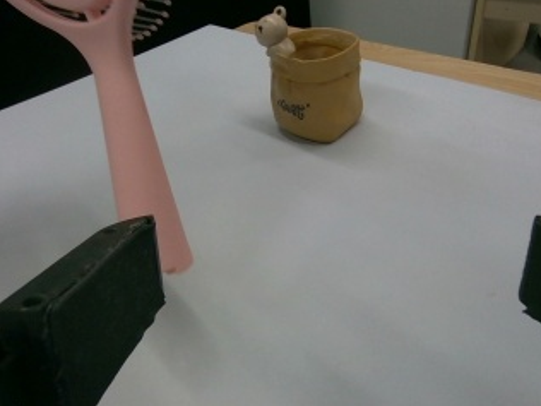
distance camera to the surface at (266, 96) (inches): 17
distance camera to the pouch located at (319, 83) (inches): 12
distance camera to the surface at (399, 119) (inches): 13
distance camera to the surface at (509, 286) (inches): 8
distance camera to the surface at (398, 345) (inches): 7
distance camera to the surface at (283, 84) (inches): 12
